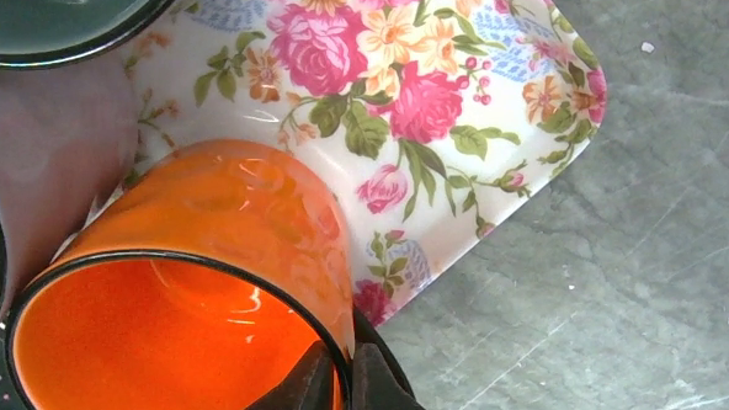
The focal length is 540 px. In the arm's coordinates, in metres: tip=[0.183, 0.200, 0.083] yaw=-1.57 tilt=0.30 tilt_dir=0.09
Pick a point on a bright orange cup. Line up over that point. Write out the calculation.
Bright orange cup: at (180, 305)
Spot straight below the gripper: (354, 259)
Offset right in the image ≈ -0.065 m
Offset up in the image ≈ -0.018 m
Image right, in the arm's axes = (cos(yaw), sin(yaw)) = (cos(-1.57), sin(-1.57)) = (0.001, -1.000)
Image up, in the arm's axes = (-sin(yaw), cos(yaw)) = (1.000, 0.001)
Move = offset right × image right + offset up × image up = -0.065 × (0.001, -1.000) + (-0.018) × (1.000, 0.001) = (-0.018, 0.065) m
Target = tip + move = (0.183, 0.200) + (-0.018, 0.065) = (0.165, 0.265) m
Distance to move = √((-0.018)² + 0.065²) = 0.067 m
Lined up to begin with (within 0.02 m)? 0.067 ≥ 0.02, so no
